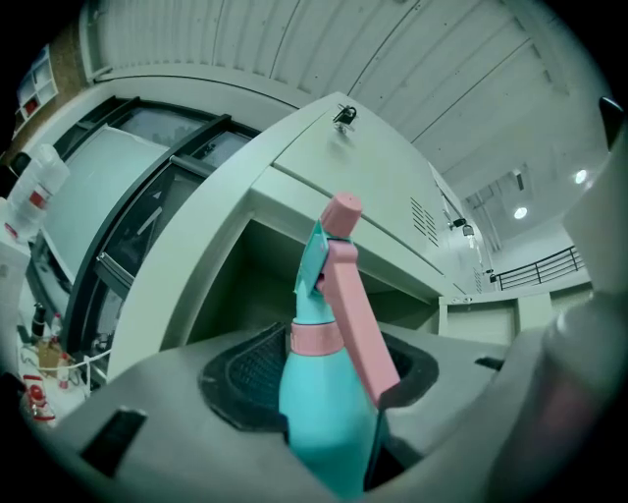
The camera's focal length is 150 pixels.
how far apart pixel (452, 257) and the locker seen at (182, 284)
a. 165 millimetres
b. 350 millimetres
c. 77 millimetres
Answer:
b
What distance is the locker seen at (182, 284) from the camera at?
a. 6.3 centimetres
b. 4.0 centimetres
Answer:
a
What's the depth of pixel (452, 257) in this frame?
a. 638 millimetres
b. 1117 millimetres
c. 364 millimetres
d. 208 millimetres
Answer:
d
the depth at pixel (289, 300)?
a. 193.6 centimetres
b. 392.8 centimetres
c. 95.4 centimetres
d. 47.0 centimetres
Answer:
d
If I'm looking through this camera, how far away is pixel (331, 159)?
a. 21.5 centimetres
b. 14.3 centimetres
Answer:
b
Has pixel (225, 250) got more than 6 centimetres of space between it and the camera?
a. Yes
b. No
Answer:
a
